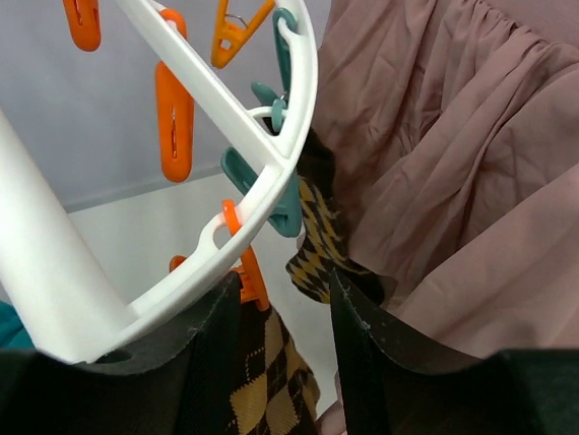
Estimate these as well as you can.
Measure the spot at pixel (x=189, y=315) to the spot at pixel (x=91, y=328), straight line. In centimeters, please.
roughly 2.3 centimeters
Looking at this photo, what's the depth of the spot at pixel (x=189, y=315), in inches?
roughly 4.0 inches
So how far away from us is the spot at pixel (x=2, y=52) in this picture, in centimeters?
roughly 49.6 centimeters
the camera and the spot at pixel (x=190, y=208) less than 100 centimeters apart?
yes
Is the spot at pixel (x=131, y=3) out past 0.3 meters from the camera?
no
